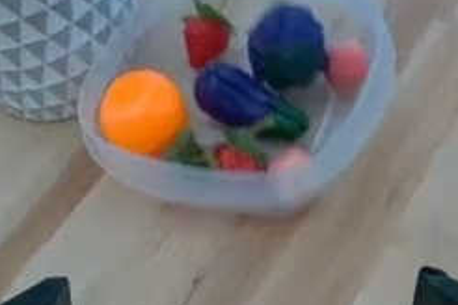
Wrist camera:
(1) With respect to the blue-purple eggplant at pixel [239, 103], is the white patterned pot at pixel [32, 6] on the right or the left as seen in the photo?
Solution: left
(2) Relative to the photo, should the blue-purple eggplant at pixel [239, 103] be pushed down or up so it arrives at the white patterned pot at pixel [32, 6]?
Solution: up
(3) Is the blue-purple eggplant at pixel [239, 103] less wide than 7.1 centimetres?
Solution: yes
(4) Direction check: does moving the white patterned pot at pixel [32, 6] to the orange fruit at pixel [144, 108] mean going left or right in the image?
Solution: right
